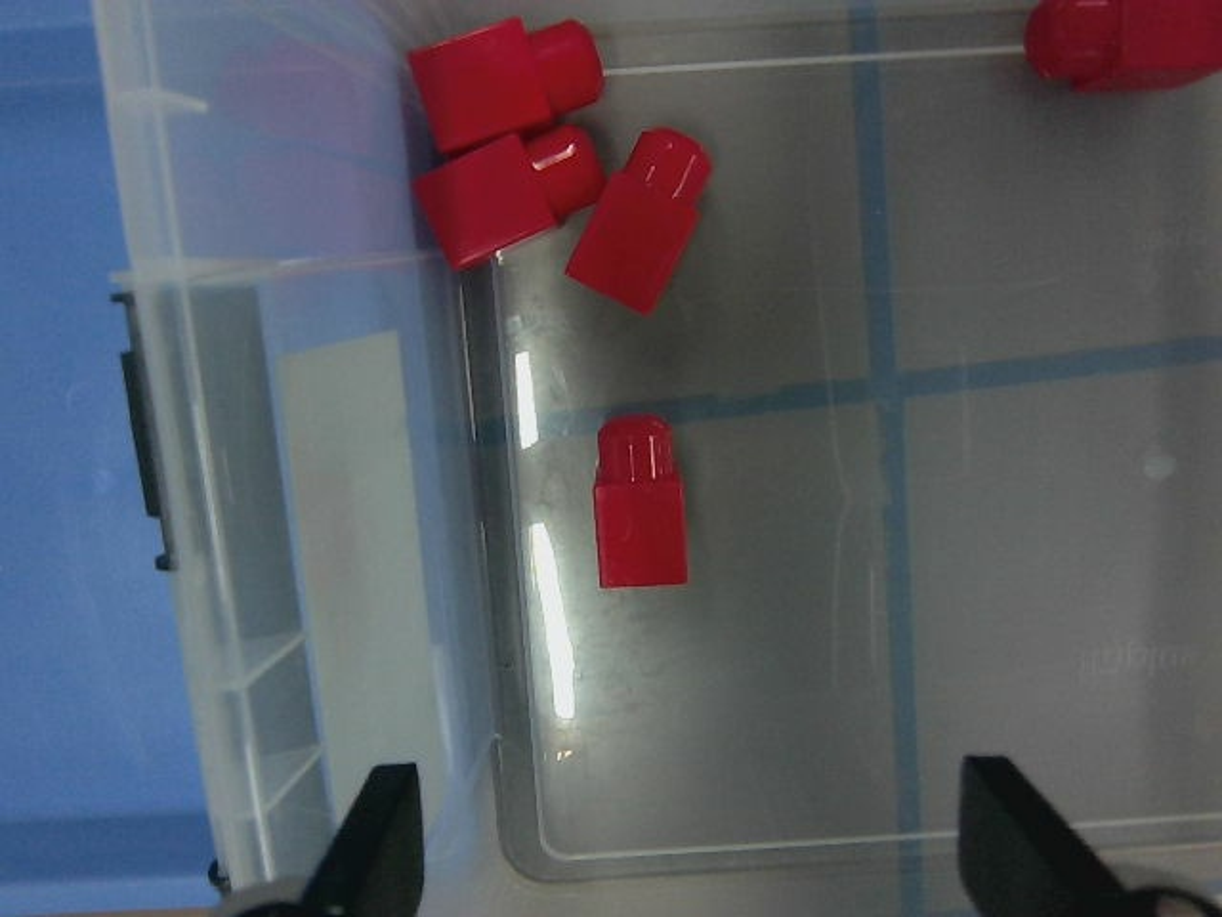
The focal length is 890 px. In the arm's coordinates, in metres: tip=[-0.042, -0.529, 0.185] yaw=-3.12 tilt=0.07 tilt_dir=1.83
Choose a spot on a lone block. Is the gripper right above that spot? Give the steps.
Lone block: at (640, 503)
Spot straight below the gripper: (648, 553)
Offset right in the image: about -0.002 m
Offset up in the image: about 0.018 m
Image right, in the arm's axes = (cos(yaw), sin(yaw)) = (cos(-3.12), sin(-3.12)) = (-1.000, -0.022)
Image up, in the arm's axes = (-sin(yaw), cos(yaw)) = (0.022, -1.000)
Move = offset right * image right + offset up * image up = -0.002 * (-1.000, -0.022) + 0.018 * (0.022, -1.000) = (0.002, -0.018) m
Target = tip + move = (-0.042, -0.529) + (0.002, -0.018) = (-0.040, -0.547) m
Length of the move = sqrt(0.002^2 + (-0.018)^2) = 0.018 m
Lined up (within 0.02 m)? 0.018 < 0.02, so yes
